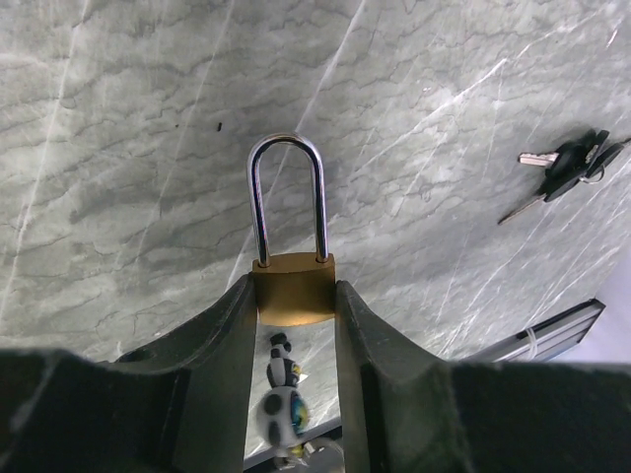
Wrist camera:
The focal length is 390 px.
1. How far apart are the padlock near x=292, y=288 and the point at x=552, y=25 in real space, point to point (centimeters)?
17.5 cm
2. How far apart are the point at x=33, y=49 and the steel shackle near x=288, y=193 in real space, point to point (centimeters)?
9.2 cm
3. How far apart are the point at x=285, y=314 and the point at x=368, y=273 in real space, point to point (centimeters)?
12.2 cm
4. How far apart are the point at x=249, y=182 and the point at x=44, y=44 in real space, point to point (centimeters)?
6.3 cm
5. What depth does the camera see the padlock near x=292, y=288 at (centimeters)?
12.9 cm
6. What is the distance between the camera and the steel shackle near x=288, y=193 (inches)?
6.3 in
